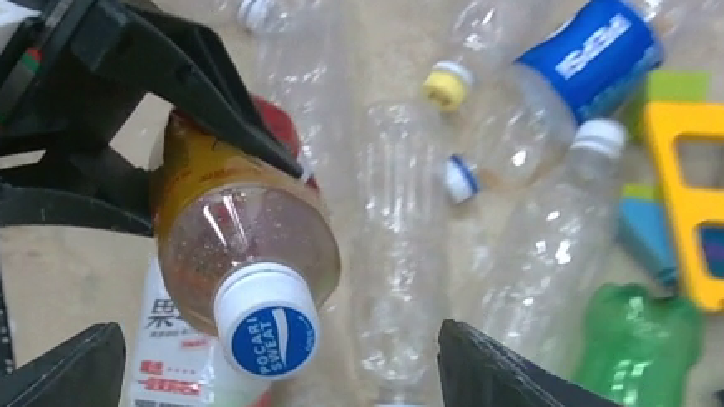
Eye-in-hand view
[request] Would nudging the blue-labelled bottle at (578, 75) rightward in the camera's view give it more room from the white cap at (264, 314)?
[reply] Yes.
[request] To drag a selection box from the center of the blue-labelled bottle at (578, 75) to the center of the white cap at (264, 314) in top-origin pixel coordinates, would the y displacement be positive or negative?
[reply] Positive.
[request] To guide a person at the camera from the white cap at (264, 314) to the blue-labelled bottle at (578, 75), do I say go right or left?
[reply] Right.
[request] If you slide a sheet of paper up over the printed photo from its bottom edge, which of the white cap at (264, 314) or the blue-labelled bottle at (578, 75) gets hidden first?
[reply] The white cap.
[request] Which of the white cap at (264, 314) or the blue-labelled bottle at (578, 75) could a straight wire from the camera reach using the shorter length?
[reply] The white cap.
[request] If the lens is focused on the white cap at (264, 314), should I tell the photographer to turn the focus nearer or farther to sharpen the blue-labelled bottle at (578, 75)?
[reply] Farther.
